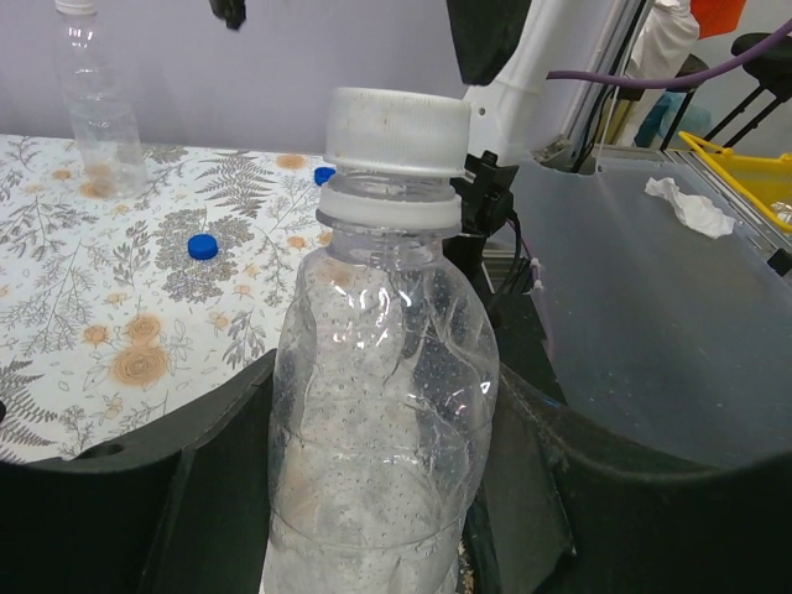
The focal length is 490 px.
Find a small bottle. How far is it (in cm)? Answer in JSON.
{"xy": [94, 98], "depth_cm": 49.3}
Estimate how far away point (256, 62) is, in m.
0.645
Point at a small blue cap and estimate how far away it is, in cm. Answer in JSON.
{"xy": [202, 246], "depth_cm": 50.7}
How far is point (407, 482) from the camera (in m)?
0.101
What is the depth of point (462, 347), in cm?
10.6
